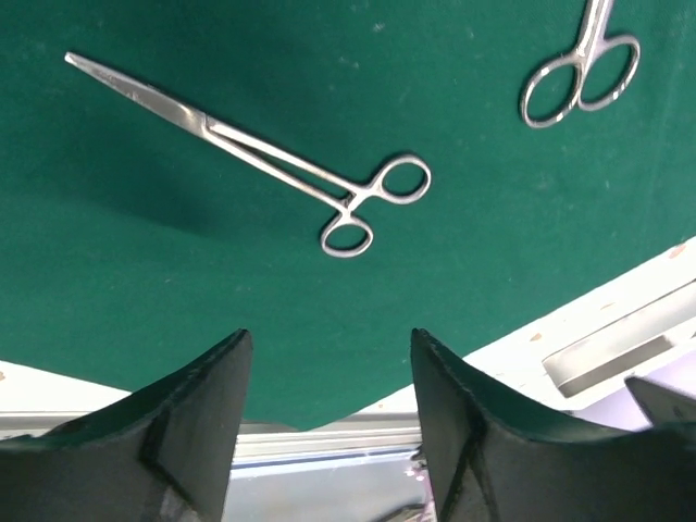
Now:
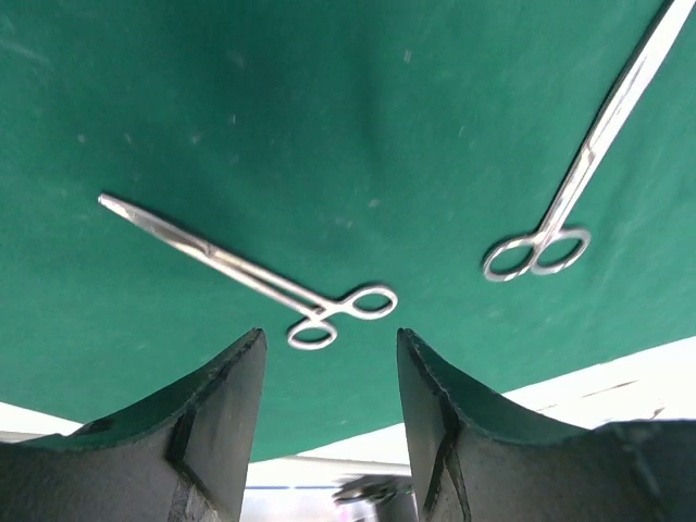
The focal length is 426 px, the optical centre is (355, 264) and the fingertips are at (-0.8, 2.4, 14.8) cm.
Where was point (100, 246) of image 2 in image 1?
[87, 134]
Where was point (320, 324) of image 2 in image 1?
[352, 220]
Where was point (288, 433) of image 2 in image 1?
[346, 383]
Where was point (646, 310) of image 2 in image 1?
out of view
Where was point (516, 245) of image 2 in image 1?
[554, 69]
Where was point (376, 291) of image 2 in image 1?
[406, 163]
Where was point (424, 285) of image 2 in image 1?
[458, 148]
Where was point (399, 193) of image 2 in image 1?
[404, 5]
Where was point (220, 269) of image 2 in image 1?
[225, 148]
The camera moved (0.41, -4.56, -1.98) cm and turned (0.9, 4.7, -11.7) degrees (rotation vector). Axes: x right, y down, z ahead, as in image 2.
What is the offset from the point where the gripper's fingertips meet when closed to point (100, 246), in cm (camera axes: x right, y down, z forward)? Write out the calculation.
Match in image 1: (87, 134)
Lens distortion: small
Corrected for the turn = (87, 134) rotated by (-0.9, -4.7, 11.7) degrees = (71, 77)
Parallax in y = 77 − 246 = -169 px
Pixels from centre = 77 − 264 = -187 px
Depth = (focal length × move down − pixels from centre × move ahead) / parallax = (426 × (-4.56) − (-187) × (-1.98)) / (-169) = (-1942.56 − 370.26) / (-169) = -2312.82 / (-169) = 13.7 cm
Right of the camera = (x − centre x) × depth / focal length = (100 − 355) × 13.7 / 426 = -8.2 cm
Down from the camera = (y − centre y) × depth / focal length = (246 − 264) × 13.7 / 426 = -0.6 cm
Offset = (right, down, depth) − fingertips = (-8.2, -0.6, 13.7) − (-0.8, 2.4, 14.8) = (-7.4, -3.0, -1.1) cm
If I closed now, would that point be between the fingertips? no
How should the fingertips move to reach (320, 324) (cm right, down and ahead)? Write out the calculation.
Match in image 1: (352, 220)
Lens distortion: small
Corrected for the turn = (352, 220) rotated by (-0.9, -4.7, 11.7) degrees = (326, 223)
Parallax in y = 223 − 324 = -101 px
Pixels from centre = 223 − 264 = -41 px
Depth = (focal length × move down − pixels from centre × move ahead) / parallax = (426 × (-4.56) − (-41) × (-1.98)) / (-101) = (-1942.56 − 81.18) / (-101) = -2023.74 / (-101) = 20.0 cm
Right of the camera = (x − centre x) × depth / focal length = (320 − 355) × 20.0 / 426 = -1.6 cm
Down from the camera = (y − centre y) × depth / focal length = (324 − 264) × 20.0 / 426 = 2.8 cm
Offset = (right, down, depth) − fingertips = (-1.6, 2.8, 20.0) − (-0.8, 2.4, 14.8) = (-0.8, 0.4, 5.2) cm
If I closed now, would that point be between the fingertips? no
